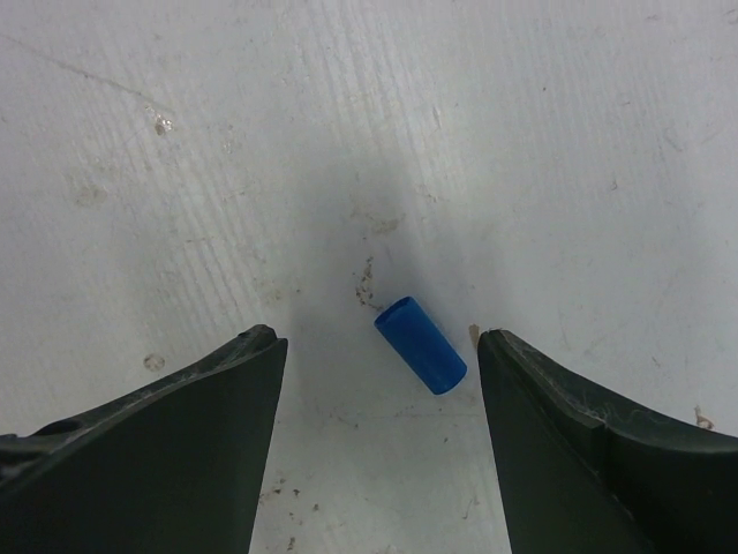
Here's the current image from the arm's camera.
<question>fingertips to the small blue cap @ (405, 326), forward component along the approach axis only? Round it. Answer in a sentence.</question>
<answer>For the fingertips to be even with the small blue cap @ (405, 326), the arm must advance 0.01 metres.</answer>
